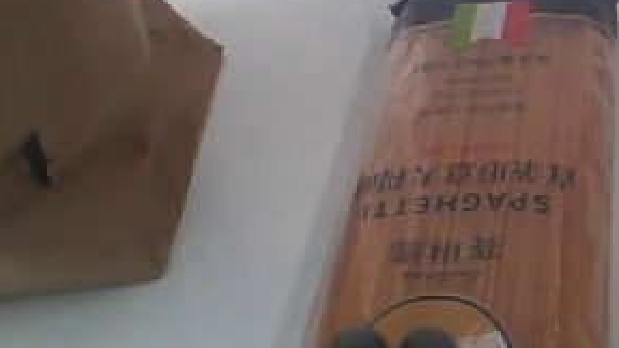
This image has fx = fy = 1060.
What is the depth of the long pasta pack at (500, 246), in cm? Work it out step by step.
True size ≈ 9.2 cm
Opposite edges: (341, 241), (610, 251)
Size in the image = √((610 - 341)² + (251 - 241)²) = 269 px
Depth = focal length × true size / size in the image = 1060 × 9.2 / 269 = 36.3 cm
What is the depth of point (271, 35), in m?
0.523
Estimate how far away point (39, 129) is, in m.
0.364
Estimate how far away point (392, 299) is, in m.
0.332
